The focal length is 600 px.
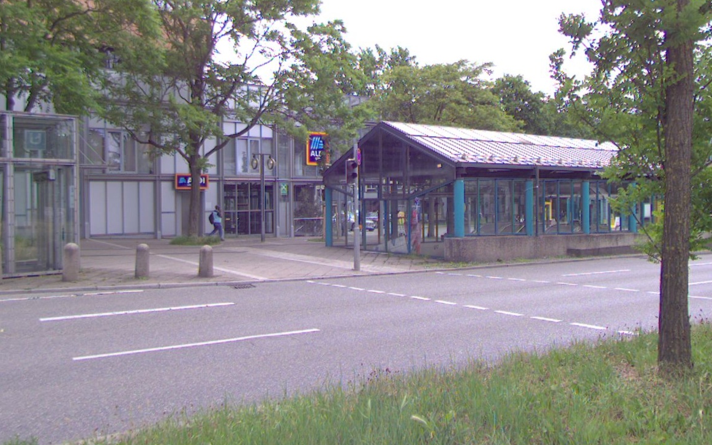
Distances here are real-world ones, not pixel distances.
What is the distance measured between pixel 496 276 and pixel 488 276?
182mm

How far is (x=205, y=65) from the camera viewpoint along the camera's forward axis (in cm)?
2358

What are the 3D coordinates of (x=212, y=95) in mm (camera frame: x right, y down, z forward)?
(-6185, -5242, 25654)

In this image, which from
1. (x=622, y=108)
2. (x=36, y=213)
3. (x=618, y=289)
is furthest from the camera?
(x=36, y=213)

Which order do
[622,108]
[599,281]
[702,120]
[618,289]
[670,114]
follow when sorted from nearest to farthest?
[670,114] < [702,120] < [622,108] < [618,289] < [599,281]

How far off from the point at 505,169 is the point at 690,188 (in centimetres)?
1739

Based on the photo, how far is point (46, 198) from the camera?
1406 cm

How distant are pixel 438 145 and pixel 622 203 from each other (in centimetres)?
1487

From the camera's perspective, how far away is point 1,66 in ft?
46.4

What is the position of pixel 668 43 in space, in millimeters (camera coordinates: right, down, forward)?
(2166, -1192, 4194)

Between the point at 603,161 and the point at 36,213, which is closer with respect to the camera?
the point at 603,161

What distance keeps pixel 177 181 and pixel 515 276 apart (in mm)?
20349

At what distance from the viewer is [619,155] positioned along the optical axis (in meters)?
4.83

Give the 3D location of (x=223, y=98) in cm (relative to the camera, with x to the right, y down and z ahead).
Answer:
(-574, -514, 2574)

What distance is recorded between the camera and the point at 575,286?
11.9 meters

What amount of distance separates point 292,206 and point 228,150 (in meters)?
8.30

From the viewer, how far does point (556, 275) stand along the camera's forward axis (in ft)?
46.3

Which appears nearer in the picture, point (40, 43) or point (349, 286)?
point (349, 286)

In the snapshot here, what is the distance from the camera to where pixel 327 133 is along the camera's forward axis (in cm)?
3011

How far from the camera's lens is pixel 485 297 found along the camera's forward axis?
1053 centimetres

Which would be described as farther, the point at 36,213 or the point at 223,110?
the point at 223,110

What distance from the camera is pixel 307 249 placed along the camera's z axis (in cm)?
2115

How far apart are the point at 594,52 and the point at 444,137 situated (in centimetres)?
1692
